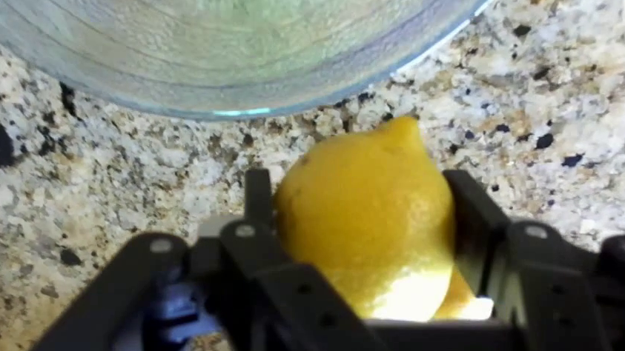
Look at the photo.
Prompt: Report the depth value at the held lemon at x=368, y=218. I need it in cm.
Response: 14.3

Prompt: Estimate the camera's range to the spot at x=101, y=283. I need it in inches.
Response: 4.0

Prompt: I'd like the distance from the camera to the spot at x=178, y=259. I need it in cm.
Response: 11.1

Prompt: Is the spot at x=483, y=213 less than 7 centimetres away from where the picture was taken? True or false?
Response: false

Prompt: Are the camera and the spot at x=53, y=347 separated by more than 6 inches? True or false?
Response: false

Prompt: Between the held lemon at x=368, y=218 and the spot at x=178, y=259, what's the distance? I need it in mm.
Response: 53

